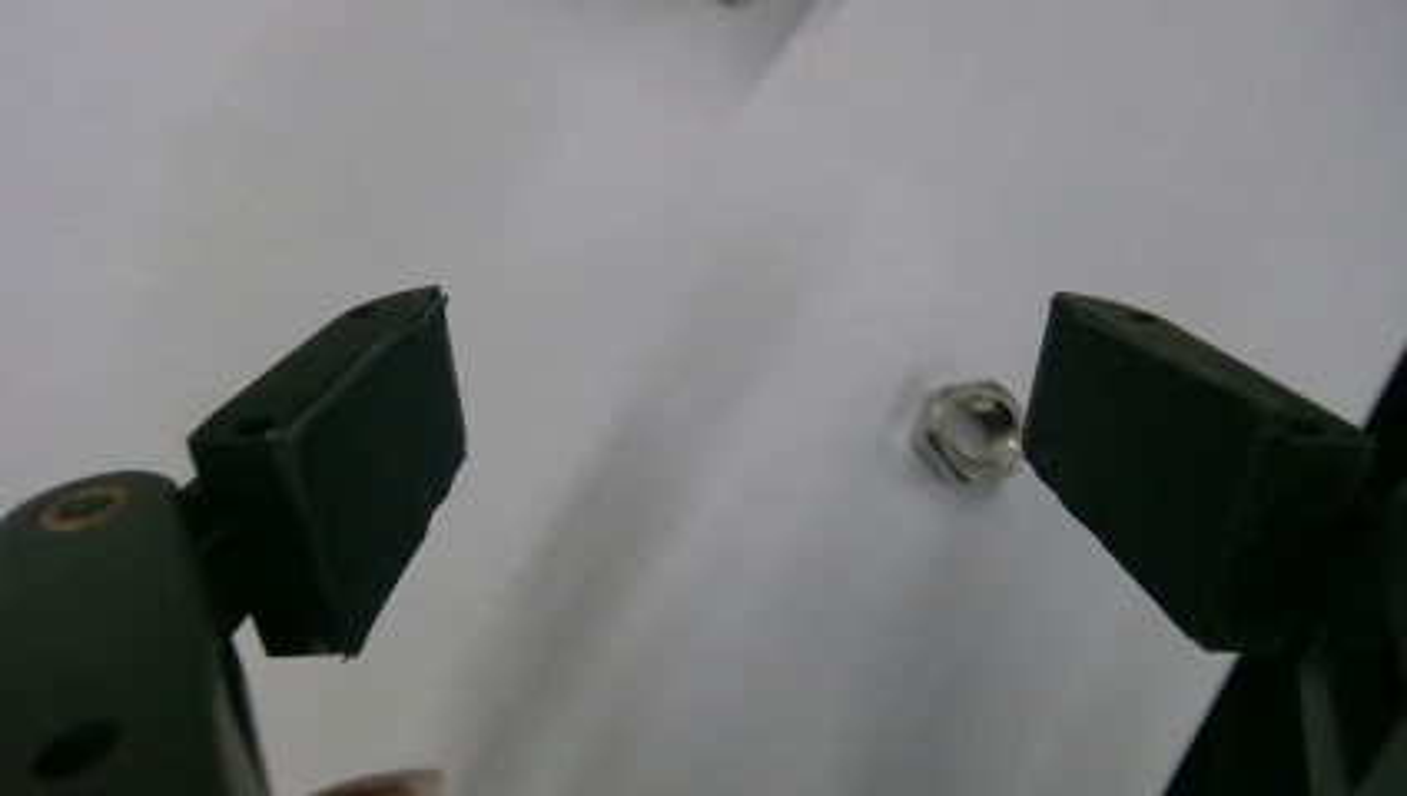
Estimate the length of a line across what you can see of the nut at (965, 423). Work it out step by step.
Actual span ~ 2.1 cm
Opposite edges: (965, 383), (965, 482)
Apparent span = 482 - 383 = 99 px
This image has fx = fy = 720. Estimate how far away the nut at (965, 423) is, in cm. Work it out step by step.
Depth = focal length * actual span / apparent span = 720 * 2.1 / 99 = 15.3 cm
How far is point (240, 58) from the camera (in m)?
0.169
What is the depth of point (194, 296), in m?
0.161
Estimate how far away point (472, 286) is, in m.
0.164
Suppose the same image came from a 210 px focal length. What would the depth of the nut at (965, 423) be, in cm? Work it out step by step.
Depth = focal length * actual span / apparent span = 210 * 2.1 / 99 = 4.5 cm
